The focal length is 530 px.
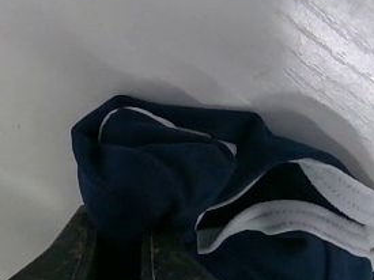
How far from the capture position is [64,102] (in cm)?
14.0

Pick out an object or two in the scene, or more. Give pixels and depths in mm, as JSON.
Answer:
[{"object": "navy blue underwear", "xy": [264, 235], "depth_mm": 152}]

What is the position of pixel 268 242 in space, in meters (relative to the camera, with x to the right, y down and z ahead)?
(0.023, 0.029, 0.152)

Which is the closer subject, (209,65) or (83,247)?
(83,247)

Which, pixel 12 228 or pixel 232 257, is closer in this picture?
pixel 232 257

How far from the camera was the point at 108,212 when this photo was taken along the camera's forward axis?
126 millimetres

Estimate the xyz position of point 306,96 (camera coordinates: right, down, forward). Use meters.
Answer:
(0.029, -0.011, 0.132)

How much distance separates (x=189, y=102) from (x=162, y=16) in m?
0.024

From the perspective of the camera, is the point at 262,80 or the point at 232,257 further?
the point at 232,257

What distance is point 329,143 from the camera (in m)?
0.141

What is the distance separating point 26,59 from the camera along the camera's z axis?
0.132 metres

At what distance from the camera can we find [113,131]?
5.26 inches

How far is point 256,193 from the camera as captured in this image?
14.7cm

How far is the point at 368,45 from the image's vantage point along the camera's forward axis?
4.81 inches

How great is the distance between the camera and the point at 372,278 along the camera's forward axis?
0.166m

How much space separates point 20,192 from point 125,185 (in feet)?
0.176

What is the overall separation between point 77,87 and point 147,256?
0.172 ft
